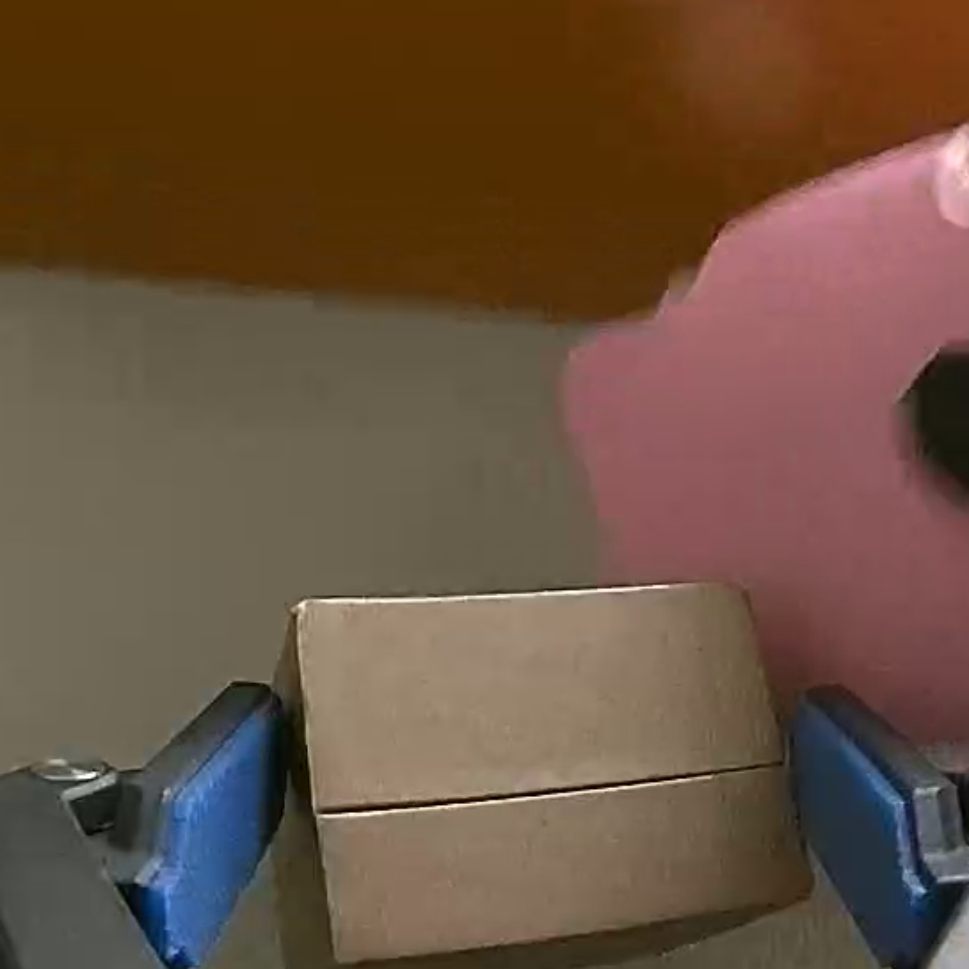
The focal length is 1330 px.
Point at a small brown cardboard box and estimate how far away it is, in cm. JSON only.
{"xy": [564, 761], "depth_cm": 13.7}
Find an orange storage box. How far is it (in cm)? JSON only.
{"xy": [367, 56], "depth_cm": 21.2}
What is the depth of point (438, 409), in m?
0.269
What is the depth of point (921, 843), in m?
0.101
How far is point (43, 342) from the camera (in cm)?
25.6
